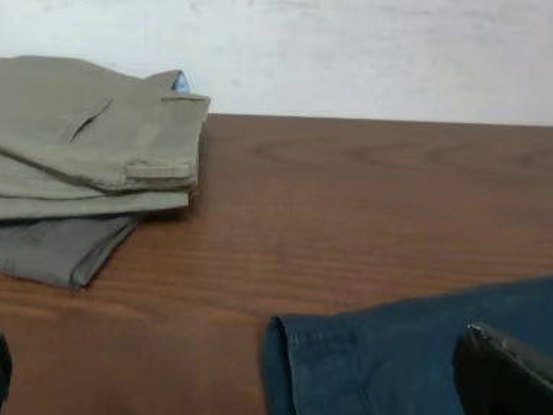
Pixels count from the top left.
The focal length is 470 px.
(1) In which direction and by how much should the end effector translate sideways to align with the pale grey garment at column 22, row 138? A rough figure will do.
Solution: 0.17 metres left
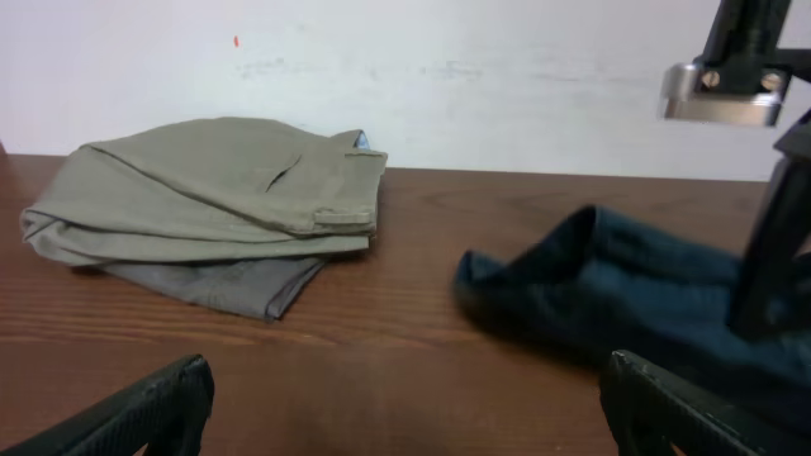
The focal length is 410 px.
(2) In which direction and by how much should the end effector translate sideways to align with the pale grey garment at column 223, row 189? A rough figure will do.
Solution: 0.17 metres left
